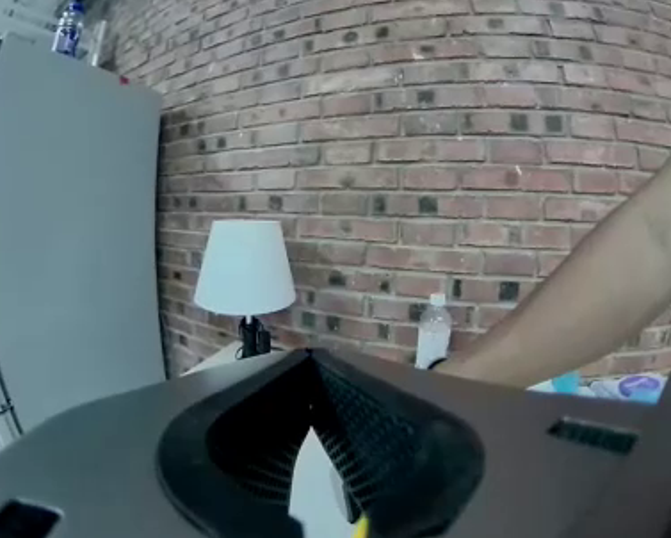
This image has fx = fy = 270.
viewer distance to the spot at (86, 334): 21 inches.
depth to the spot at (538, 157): 18 inches.
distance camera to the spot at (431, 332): 21 inches.
